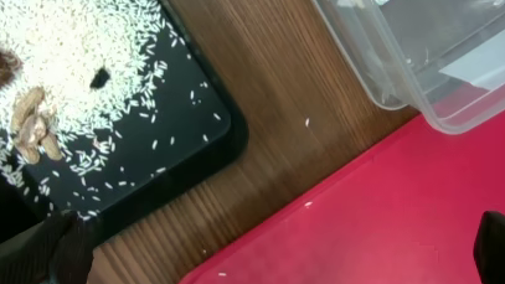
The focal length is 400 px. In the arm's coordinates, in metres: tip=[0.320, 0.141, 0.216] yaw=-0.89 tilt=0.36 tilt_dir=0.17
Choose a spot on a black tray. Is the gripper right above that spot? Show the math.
Black tray: at (3, 208)
Going straight down, the gripper lands at: (229, 93)
Error right in the picture ≈ -0.167 m
Error up in the picture ≈ -0.084 m
Picture right, in the arm's axes = (cos(yaw), sin(yaw)) = (cos(-0.89), sin(-0.89)) = (0.629, -0.777)
Picture up, in the arm's axes = (-sin(yaw), cos(yaw)) = (0.777, 0.629)
Move = error right · picture right + error up · picture up = -0.167 · (0.629, -0.777) + (-0.084) · (0.777, 0.629) = (-0.170, 0.077) m
Goal = tip + move = (0.320, 0.141) + (-0.170, 0.077) = (0.150, 0.218) m
Length of the move = √((-0.170)² + 0.077²) = 0.187 m
Lined up (within 0.02 m)? 0.187 ≥ 0.02, so no
